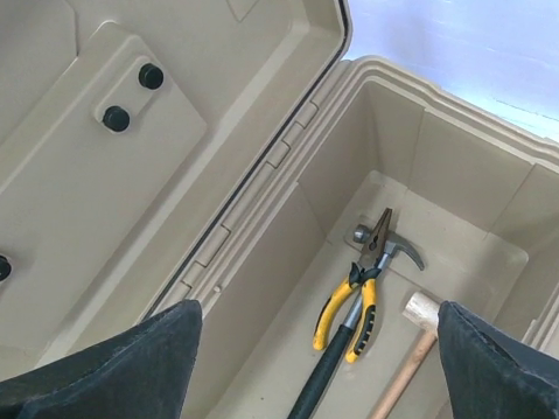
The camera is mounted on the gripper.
Turning the photo upside down by spinning it 180 degrees, on which side would the wooden mallet appear, right or left?
Answer: left
If the items were numbered upward starting from the bottom of the picture, which of the handle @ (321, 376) or the wooden mallet gets the smaller number?
Answer: the handle
Which side, right or left, should the arm veer to avoid clipping the wooden mallet?
Answer: left
In a NumPy image array indexed as img[row, col] with row 0 at the top, is the row index of the wooden mallet smaller than that of the handle?
Answer: yes
